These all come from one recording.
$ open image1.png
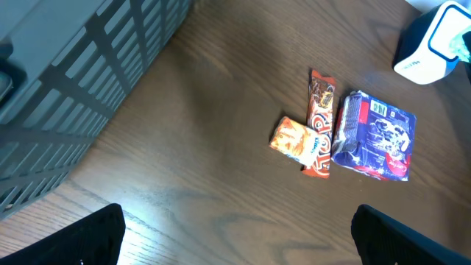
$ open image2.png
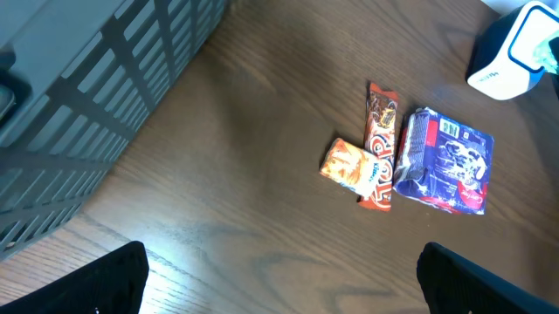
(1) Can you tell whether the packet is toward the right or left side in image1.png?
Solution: Right
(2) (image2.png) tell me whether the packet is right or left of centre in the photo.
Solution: Right
